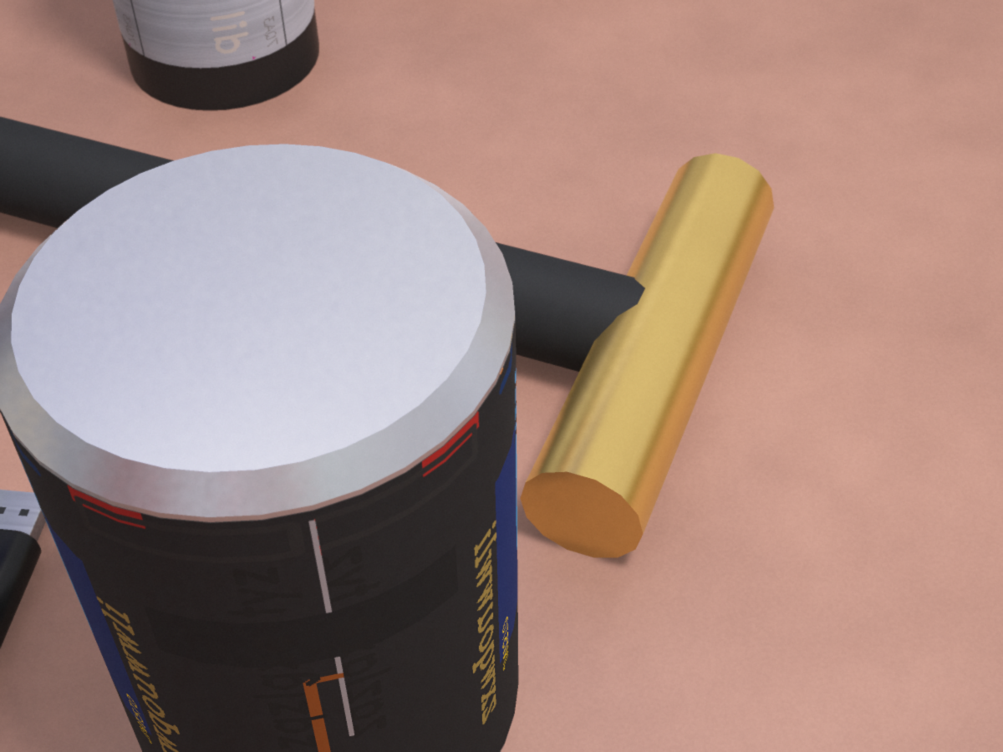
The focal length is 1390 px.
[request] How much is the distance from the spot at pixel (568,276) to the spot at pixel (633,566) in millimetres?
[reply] 69
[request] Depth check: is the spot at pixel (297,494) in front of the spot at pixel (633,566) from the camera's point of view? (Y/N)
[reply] Y.
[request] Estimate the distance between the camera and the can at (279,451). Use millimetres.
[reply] 175
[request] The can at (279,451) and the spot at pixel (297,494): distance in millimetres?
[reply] 6
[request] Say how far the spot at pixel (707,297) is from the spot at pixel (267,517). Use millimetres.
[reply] 166
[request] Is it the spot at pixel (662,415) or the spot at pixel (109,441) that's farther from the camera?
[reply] spot at pixel (662,415)
